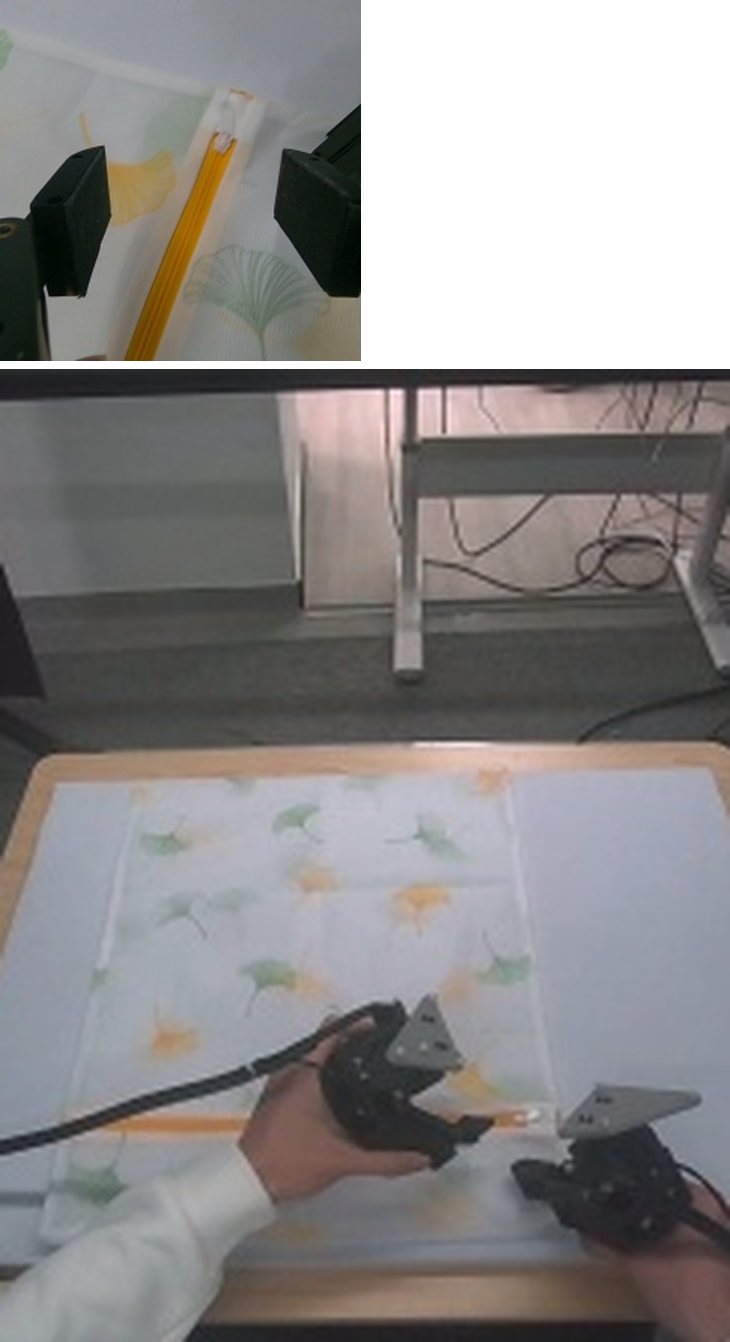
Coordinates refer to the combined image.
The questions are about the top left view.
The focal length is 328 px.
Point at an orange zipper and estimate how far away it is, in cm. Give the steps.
Location: (184, 249)
Opposite edges: (168, 245), (193, 255)
Size in the image = sqrt((193 - 168)^2 + (255 - 245)^2) = 27 px
True size: about 1.1 cm
Distance from the camera = focal length * true size / size in the image = 328 * 1.1 / 27 = 13.4 cm
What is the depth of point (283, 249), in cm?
14.0
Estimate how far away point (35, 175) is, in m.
0.153
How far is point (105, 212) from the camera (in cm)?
10.1
